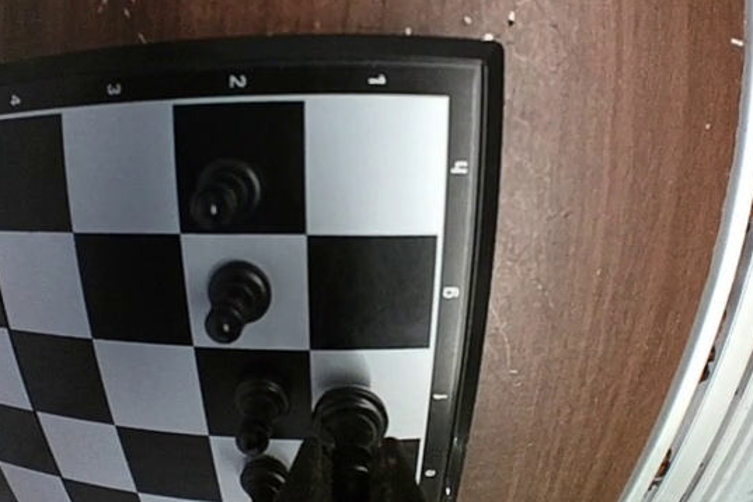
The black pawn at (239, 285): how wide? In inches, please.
0.6 inches
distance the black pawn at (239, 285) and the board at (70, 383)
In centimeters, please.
7.2 centimeters
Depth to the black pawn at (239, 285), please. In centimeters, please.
10.8 centimeters
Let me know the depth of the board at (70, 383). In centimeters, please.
12.3 centimeters
